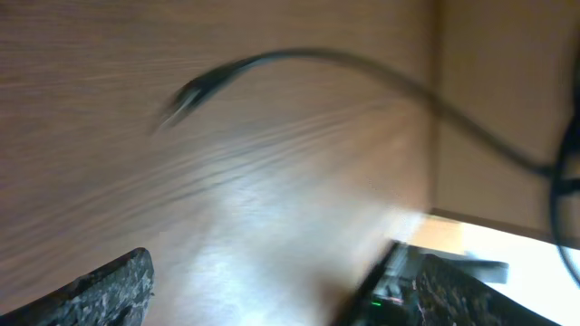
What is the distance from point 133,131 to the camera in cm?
20.2

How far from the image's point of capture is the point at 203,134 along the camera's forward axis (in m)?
0.246

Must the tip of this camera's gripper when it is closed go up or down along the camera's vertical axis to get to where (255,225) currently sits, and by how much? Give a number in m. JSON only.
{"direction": "down", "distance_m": 0.032}

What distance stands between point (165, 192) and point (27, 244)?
0.084 metres

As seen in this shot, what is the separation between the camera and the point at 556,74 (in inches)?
26.34

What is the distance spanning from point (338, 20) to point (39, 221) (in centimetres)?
37.2

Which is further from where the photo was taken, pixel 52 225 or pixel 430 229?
pixel 430 229

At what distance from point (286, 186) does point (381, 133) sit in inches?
10.78

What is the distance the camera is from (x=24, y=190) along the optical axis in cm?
16.1

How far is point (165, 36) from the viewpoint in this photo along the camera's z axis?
212mm

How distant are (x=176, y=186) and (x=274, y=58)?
161mm

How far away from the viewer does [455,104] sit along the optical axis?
0.820 m

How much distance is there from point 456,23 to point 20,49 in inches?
34.96

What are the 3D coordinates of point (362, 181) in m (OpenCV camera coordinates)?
(0.121, 0.031, 0.496)

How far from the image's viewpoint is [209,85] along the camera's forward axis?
245mm

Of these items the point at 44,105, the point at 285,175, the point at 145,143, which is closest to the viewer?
the point at 44,105

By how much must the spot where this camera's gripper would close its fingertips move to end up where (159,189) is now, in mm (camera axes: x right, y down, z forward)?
(-98, -14, 127)

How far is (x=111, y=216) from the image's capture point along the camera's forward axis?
0.198 m

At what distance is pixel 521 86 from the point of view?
716mm

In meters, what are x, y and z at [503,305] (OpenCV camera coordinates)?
(0.046, 0.031, 0.063)

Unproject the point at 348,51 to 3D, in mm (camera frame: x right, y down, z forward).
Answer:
(81, -157, 411)

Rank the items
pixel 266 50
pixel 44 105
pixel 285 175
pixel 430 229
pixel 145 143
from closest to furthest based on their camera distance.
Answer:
1. pixel 44 105
2. pixel 145 143
3. pixel 266 50
4. pixel 285 175
5. pixel 430 229

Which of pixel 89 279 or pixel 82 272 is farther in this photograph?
pixel 82 272

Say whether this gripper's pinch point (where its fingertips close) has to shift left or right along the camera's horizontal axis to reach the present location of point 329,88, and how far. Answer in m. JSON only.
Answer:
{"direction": "right", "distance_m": 0.052}

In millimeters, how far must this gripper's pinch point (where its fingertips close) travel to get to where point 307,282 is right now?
332

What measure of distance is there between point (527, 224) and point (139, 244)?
3.196ft

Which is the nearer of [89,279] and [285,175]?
[89,279]
